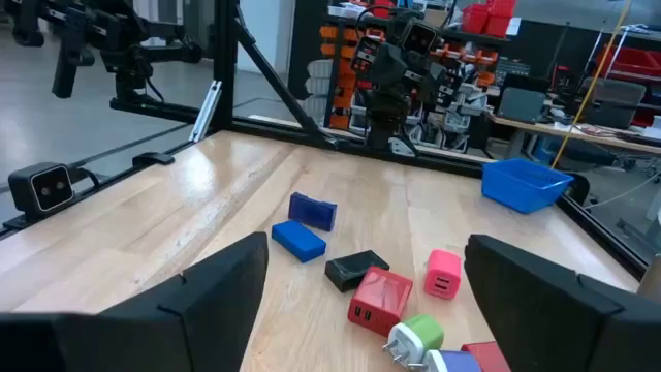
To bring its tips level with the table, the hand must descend 172 mm.
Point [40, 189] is 36 mm above the table.
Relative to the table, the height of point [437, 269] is 32 mm.
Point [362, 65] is 192 mm above the table.
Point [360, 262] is 18 mm above the table.
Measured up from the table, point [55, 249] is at 0 mm.
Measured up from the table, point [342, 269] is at 19 mm.
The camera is 233 mm above the table.
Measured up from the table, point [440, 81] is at 189 mm.
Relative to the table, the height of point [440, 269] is 33 mm.
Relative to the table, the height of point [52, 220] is 0 mm.
